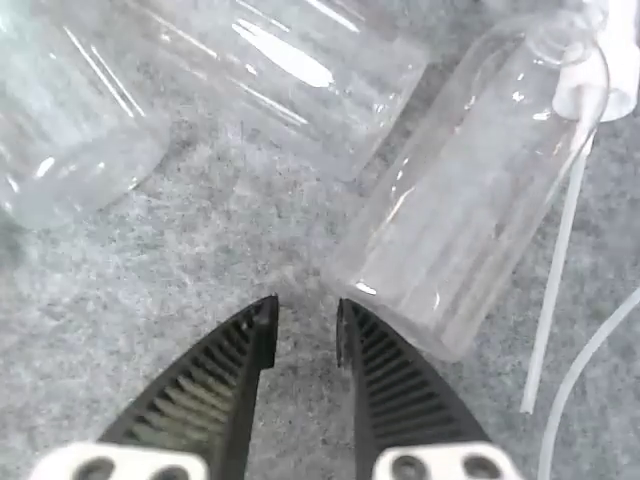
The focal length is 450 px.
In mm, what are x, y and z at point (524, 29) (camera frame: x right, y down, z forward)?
(66, -71, 152)

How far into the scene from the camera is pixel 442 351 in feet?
0.467

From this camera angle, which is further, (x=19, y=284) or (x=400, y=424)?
(x=19, y=284)

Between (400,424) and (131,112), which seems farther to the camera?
(131,112)

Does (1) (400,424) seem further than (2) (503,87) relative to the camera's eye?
No

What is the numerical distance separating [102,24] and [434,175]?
111 millimetres

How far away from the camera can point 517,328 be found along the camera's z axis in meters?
0.146

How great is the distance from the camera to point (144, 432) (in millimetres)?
82

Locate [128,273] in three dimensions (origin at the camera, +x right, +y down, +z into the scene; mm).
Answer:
(-58, 10, 132)

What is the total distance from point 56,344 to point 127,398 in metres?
0.025

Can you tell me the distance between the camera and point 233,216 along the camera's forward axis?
13.6 centimetres

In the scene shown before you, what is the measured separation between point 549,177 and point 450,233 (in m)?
0.039

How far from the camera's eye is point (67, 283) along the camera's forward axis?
13.0cm

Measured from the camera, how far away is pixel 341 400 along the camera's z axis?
13.7 cm

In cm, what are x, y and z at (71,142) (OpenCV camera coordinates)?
(-7.5, -2.9, 13.2)

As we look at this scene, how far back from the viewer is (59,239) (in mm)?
130

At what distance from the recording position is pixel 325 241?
0.457 feet

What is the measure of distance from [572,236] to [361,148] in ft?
0.250

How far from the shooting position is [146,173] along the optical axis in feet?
0.440

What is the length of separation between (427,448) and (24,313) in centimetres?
11.5

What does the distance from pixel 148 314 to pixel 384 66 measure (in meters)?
0.105
